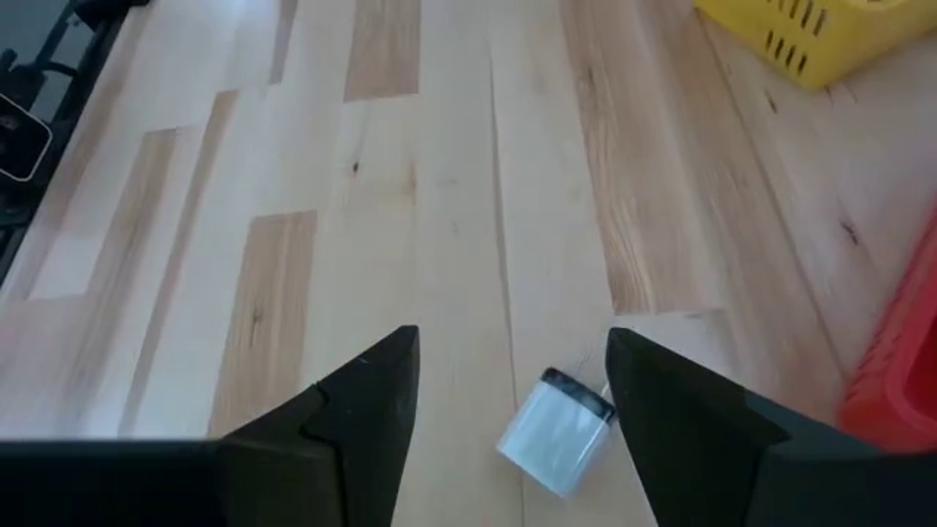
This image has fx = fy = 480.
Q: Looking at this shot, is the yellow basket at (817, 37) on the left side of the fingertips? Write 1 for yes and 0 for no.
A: 0
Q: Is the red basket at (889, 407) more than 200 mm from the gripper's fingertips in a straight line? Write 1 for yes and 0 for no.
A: 0
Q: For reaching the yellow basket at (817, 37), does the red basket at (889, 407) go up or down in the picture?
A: Up
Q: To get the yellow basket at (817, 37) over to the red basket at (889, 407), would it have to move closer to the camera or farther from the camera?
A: Closer
